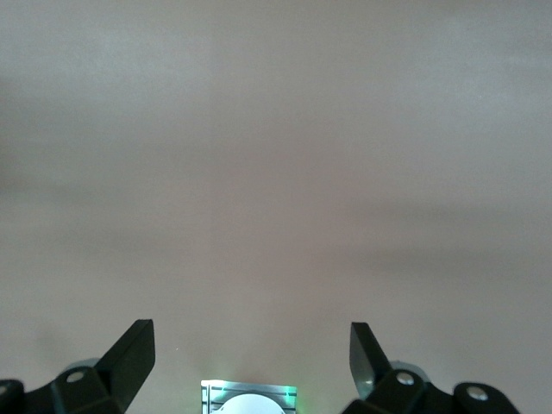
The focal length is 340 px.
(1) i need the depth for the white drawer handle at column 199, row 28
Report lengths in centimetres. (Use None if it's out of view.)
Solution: None
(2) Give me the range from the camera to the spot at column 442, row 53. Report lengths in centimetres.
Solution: 50.4
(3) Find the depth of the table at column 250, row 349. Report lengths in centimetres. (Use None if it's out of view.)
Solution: 65.8
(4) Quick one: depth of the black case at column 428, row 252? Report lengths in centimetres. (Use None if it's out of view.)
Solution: None
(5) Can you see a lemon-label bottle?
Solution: no
